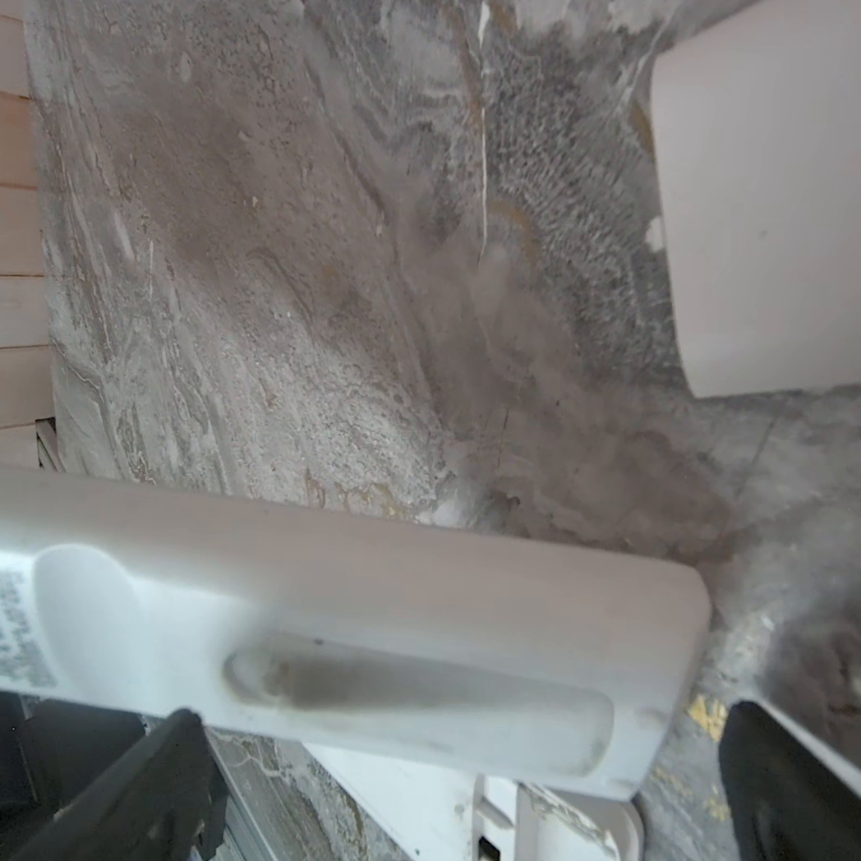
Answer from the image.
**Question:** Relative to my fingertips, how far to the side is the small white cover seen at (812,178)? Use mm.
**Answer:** 51 millimetres to the right

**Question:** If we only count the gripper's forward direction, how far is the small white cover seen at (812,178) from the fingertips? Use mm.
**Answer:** 21 millimetres

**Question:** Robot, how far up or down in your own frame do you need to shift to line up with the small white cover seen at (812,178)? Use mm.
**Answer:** 82 millimetres up

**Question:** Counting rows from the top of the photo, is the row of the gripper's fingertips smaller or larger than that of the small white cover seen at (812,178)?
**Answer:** larger

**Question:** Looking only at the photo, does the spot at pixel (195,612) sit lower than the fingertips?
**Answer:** no

